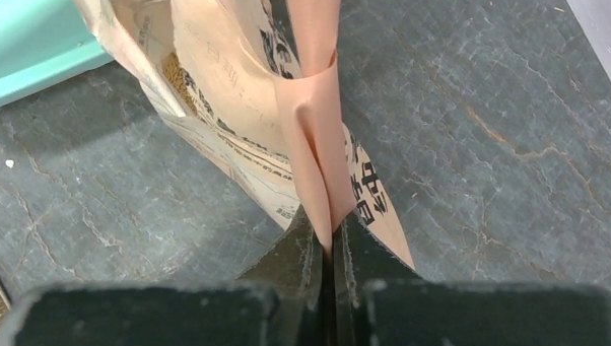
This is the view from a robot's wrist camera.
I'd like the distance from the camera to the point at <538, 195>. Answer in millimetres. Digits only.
446
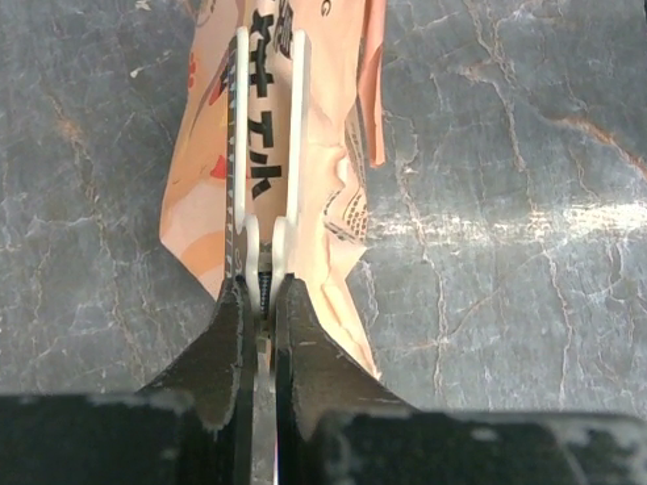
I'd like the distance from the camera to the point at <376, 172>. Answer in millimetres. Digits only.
354
